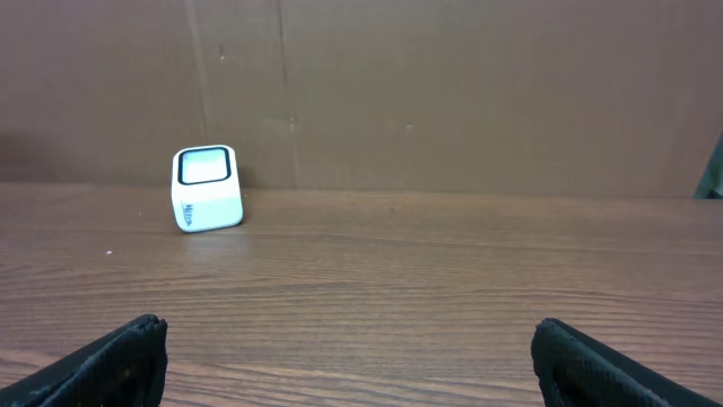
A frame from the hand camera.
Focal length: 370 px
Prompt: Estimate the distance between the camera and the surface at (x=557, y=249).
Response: The depth of the surface at (x=557, y=249) is 46.4 centimeters.

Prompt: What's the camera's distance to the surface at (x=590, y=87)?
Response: The camera sees the surface at (x=590, y=87) at a depth of 53.8 centimeters.

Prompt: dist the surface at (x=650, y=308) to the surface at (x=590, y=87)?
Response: The Euclidean distance from the surface at (x=650, y=308) to the surface at (x=590, y=87) measures 32.9 centimeters.

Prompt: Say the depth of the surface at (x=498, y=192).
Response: The distance from the camera to the surface at (x=498, y=192) is 62.5 centimeters.

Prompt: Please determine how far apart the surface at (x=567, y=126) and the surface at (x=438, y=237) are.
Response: The real-world distance between the surface at (x=567, y=126) and the surface at (x=438, y=237) is approximately 28.3 centimeters.

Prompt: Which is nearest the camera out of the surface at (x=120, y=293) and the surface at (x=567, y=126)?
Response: Looking at the surface at (x=120, y=293) and the surface at (x=567, y=126), what sits nearer the lens is the surface at (x=120, y=293).

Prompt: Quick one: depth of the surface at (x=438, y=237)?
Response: The distance between the lens and the surface at (x=438, y=237) is 49.3 centimeters.

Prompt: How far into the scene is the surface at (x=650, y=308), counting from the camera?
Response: The surface at (x=650, y=308) sits 36.6 centimeters from the camera.

